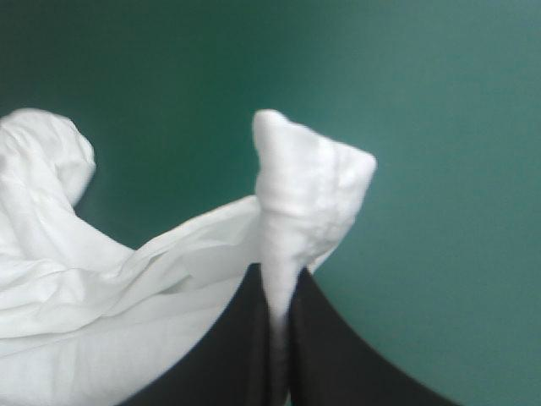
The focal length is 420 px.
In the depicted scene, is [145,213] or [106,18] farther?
[106,18]

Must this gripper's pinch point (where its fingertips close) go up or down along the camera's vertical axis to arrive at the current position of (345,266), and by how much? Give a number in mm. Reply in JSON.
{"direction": "down", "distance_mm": 48}

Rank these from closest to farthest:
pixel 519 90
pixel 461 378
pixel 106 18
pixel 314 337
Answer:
1. pixel 314 337
2. pixel 461 378
3. pixel 519 90
4. pixel 106 18

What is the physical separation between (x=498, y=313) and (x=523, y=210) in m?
0.100

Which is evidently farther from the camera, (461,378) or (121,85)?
(121,85)

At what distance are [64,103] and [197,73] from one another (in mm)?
166

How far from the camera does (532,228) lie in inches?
15.44

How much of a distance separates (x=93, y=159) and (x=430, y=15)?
16.39 inches

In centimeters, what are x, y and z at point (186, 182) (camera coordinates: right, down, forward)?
(-9.1, -0.1, 45.6)

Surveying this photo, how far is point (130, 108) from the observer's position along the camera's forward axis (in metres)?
0.495

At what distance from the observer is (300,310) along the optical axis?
91mm

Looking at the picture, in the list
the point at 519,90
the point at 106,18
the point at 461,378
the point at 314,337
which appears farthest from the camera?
the point at 106,18

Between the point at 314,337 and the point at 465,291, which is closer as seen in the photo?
the point at 314,337

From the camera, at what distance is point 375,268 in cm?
40.1

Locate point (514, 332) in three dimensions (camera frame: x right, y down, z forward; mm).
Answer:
(213, 130, 367)

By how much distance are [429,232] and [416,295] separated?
6.2cm

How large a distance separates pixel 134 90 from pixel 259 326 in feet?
1.537

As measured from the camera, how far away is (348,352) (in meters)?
0.074

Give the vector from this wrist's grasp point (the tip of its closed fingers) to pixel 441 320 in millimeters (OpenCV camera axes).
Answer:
(153, 91, 257)

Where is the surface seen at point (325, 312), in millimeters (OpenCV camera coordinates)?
(12, 28, 89)

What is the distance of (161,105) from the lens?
49.1 centimetres

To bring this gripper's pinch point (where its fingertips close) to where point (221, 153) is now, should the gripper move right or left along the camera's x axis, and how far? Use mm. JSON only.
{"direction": "left", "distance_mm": 54}

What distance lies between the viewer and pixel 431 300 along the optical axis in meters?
0.385

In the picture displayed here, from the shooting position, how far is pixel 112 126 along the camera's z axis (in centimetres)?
49.0

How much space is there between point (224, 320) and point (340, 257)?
33.4 cm

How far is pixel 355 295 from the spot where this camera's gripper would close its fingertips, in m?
0.295

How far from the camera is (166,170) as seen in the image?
46.4 centimetres
